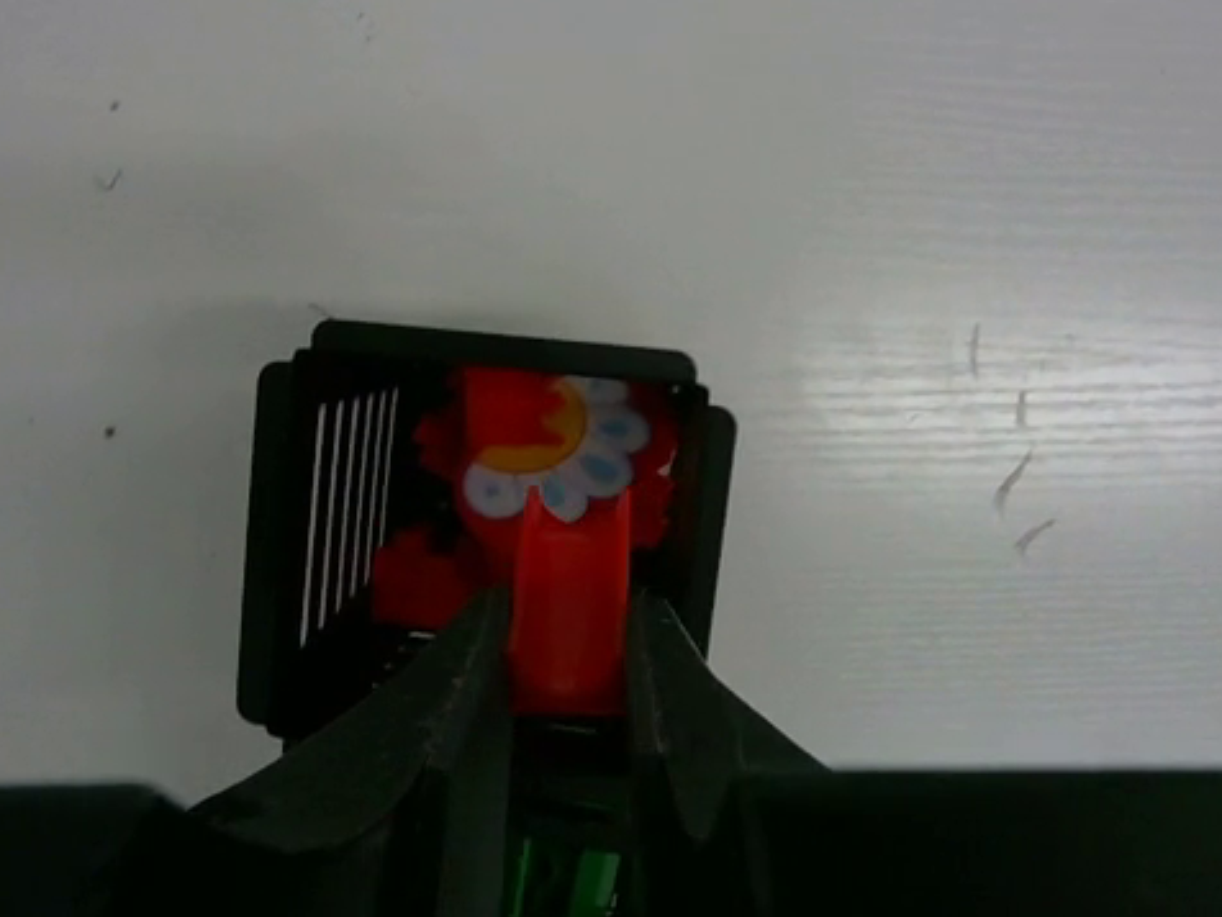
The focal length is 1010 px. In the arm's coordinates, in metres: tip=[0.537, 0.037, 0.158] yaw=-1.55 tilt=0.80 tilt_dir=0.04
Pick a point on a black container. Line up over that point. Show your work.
Black container: at (340, 479)
Spot straight below the gripper: (570, 612)
Gap right in the image ≈ -0.054 m
Gap up in the image ≈ 0.016 m
Image right, in the arm's axes = (cos(yaw), sin(yaw)) = (cos(-1.55), sin(-1.55)) = (0.021, -1.000)
Image up, in the arm's axes = (-sin(yaw), cos(yaw)) = (1.000, 0.021)
Move = gap right × image right + gap up × image up = -0.054 × (0.021, -1.000) + 0.016 × (1.000, 0.021) = (0.015, 0.054) m
Goal = tip + move = (0.537, 0.037) + (0.015, 0.054) = (0.552, 0.091) m
Distance to move = √(0.015² + 0.054²) = 0.056 m
Already lined up (within 0.02 m)? 0.056 ≥ 0.02, so no
